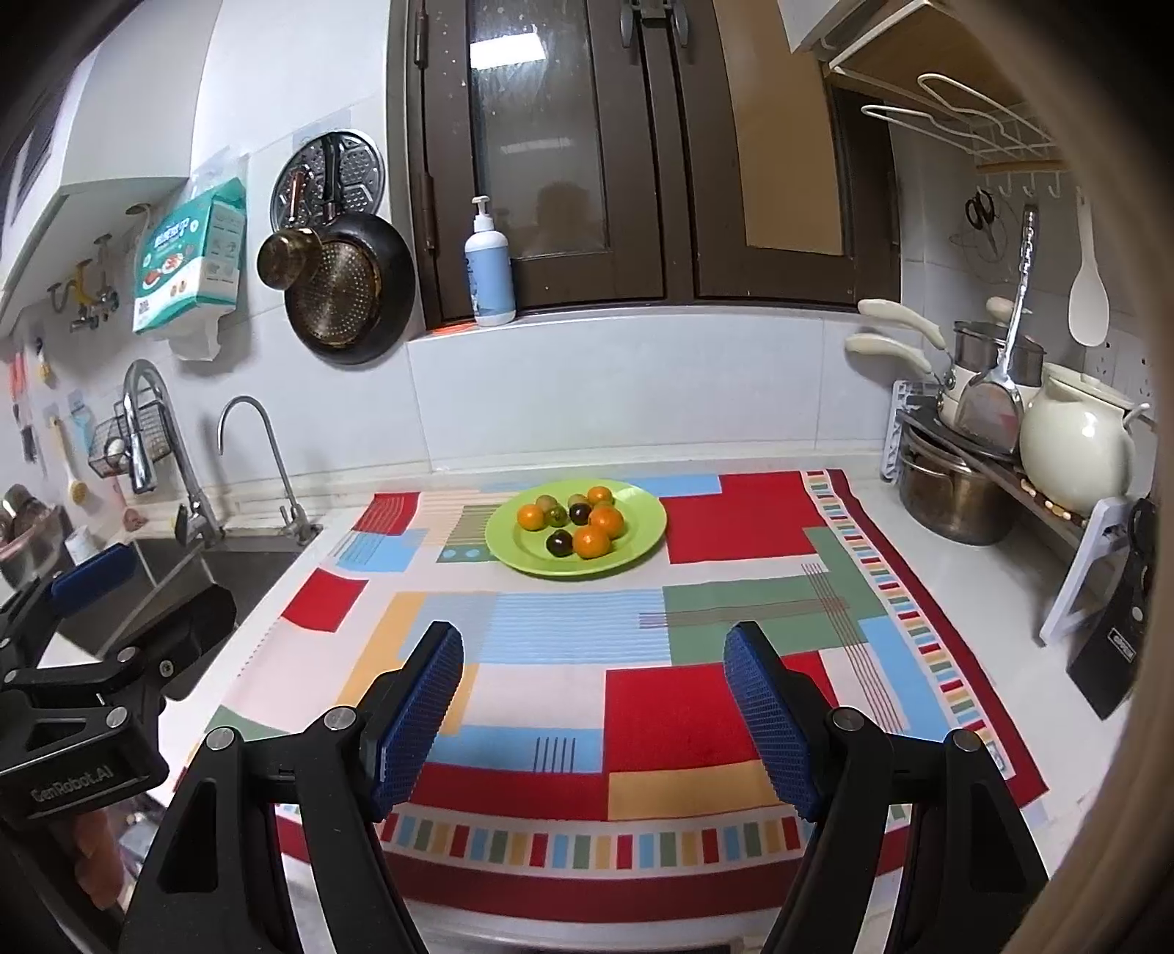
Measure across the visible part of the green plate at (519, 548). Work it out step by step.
Physical size ≈ 21.7 cm
Edge pixels: (486, 528), (665, 528)
Size in pixels = 665 − 486 = 179 px
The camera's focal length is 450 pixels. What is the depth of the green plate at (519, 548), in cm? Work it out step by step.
Distance from the camera = focal length × physical size / size in pixels = 450 × 21.7 / 179 = 54.6 cm
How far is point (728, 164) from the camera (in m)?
0.487
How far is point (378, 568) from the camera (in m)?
0.514
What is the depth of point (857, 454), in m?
0.607
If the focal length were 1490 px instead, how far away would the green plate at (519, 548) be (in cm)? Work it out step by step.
Distance from the camera = focal length × physical size / size in pixels = 1490 × 21.7 / 179 = 180.6 cm
